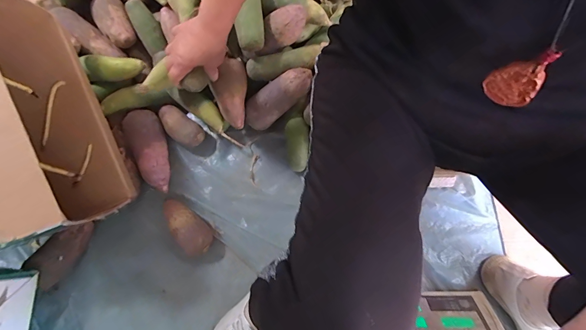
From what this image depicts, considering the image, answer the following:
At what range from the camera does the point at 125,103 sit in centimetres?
67.4

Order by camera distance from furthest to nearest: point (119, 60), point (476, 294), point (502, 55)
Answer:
1. point (119, 60)
2. point (476, 294)
3. point (502, 55)

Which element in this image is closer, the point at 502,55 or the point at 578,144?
the point at 502,55

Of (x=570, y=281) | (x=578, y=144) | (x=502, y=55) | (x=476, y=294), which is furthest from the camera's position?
(x=476, y=294)

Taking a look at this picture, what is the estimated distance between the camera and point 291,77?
62.2 centimetres

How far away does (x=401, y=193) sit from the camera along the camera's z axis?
0.33 metres

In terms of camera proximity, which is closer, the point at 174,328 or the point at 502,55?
the point at 502,55

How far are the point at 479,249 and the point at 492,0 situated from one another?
0.59m

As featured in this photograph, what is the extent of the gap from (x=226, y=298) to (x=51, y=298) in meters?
0.36

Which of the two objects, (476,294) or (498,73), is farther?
(476,294)

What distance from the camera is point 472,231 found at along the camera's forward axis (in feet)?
2.16

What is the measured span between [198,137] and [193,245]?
232 millimetres

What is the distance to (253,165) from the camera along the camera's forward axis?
707 mm

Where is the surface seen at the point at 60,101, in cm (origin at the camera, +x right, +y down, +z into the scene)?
(-44.6, -12.1, 59.9)

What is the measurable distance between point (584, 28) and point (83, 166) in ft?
2.24

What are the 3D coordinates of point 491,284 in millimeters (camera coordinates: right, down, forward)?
(399, 240, 628)

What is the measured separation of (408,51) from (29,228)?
1.753ft

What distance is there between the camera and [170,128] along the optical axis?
0.69m

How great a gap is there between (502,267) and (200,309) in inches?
23.32

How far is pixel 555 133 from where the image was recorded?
11.74 inches

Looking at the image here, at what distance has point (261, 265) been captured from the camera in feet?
2.06

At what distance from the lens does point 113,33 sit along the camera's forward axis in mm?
675

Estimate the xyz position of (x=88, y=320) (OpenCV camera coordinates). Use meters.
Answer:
(-0.415, 0.315, 0.631)
